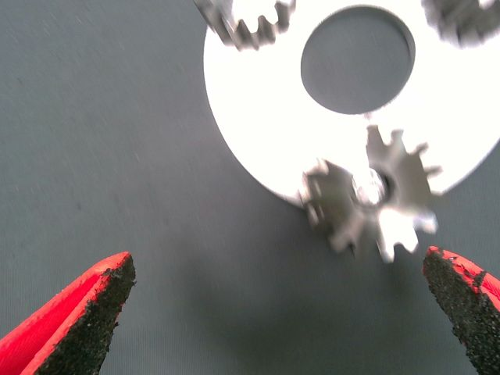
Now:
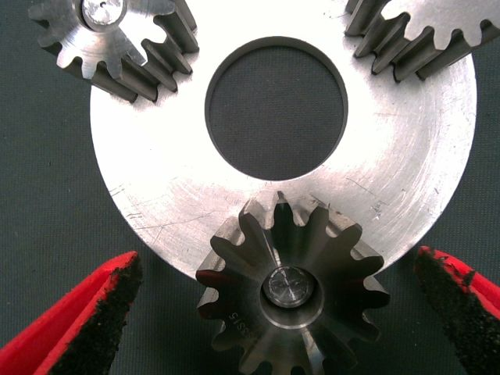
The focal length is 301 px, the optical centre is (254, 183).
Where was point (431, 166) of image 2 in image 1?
[482, 107]
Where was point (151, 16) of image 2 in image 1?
out of view
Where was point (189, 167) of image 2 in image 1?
[286, 105]
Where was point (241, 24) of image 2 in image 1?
out of view
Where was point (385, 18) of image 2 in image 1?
out of view
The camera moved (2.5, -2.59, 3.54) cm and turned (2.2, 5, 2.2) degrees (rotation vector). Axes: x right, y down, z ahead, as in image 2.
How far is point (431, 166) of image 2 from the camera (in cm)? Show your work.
Same point in image 1: (482, 107)
Lens distortion: small
With the camera's turn undone = (482, 107) rotated by (-2.2, -5, -2.2) degrees = (439, 116)
Shift in y = 116 - 166 = -50 px
Pixels from centre = 116 - 183 = -67 px
Depth = (focal length * move down - pixels from centre * move ahead) / shift = (301 * (-2.59) - (-67) * 3.54) / (-50) = (-779.59 - (-237.18)) / (-50) = -542.41 / (-50) = 10.8 cm
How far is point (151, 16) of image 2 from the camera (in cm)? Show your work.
Same point in image 1: out of view, so can't triangulate
Depth by eye ~ 8.2 cm
